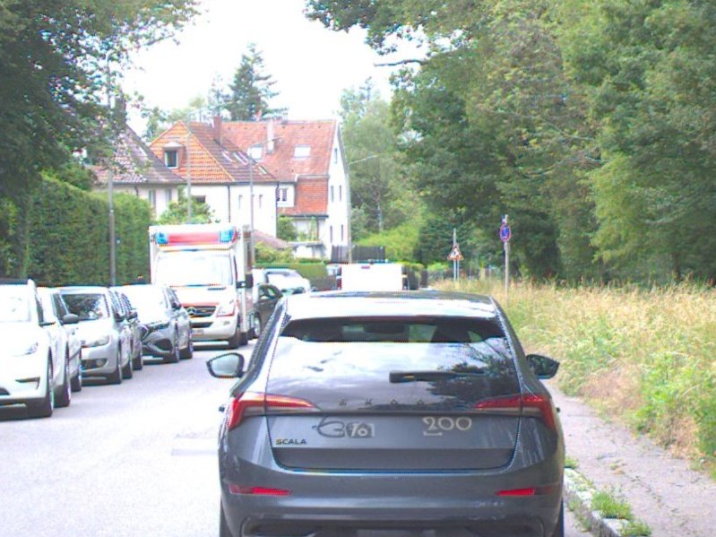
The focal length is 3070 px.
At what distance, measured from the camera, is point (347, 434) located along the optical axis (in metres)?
14.2

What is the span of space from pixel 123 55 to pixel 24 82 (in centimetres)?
449

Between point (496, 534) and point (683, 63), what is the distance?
125ft

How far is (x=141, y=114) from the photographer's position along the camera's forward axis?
57056 mm

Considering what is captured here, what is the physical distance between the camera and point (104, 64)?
170ft

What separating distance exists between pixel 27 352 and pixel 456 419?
68.9ft

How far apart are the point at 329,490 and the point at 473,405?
78 cm

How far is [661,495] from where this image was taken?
66.2 ft

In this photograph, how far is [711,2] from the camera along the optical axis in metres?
43.6

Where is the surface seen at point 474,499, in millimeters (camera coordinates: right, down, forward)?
(537, 1058, 14142)

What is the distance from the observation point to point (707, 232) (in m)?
66.6

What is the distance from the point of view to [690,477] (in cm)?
2266

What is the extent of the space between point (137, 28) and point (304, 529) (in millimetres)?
35870

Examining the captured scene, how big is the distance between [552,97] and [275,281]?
10.3 meters

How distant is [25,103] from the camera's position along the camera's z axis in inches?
2149

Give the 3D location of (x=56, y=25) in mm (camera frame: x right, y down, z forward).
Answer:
(-4594, -3681, 46984)

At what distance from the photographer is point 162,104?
57.3 metres

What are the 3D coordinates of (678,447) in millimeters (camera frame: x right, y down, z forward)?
(2778, 1541, 26571)
